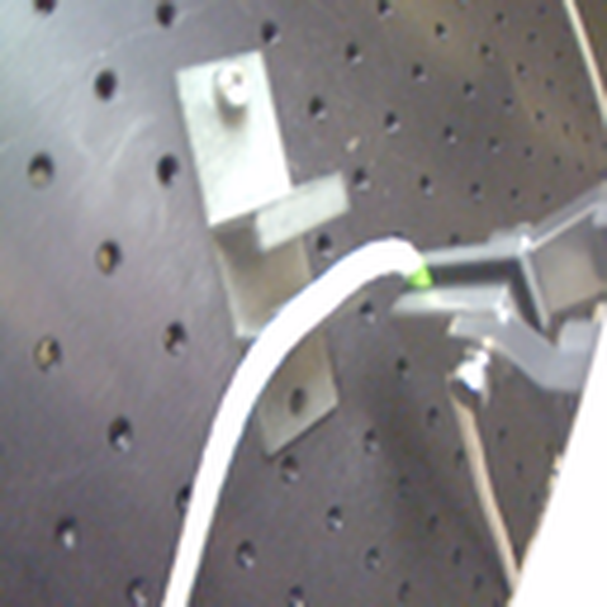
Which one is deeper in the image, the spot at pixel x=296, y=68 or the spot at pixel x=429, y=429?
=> spot at pixel x=429, y=429
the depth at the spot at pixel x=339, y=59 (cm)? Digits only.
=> 16.4
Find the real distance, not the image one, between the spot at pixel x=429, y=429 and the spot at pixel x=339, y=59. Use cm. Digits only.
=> 11.0
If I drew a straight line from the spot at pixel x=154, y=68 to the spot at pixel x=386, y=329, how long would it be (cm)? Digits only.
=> 10.2
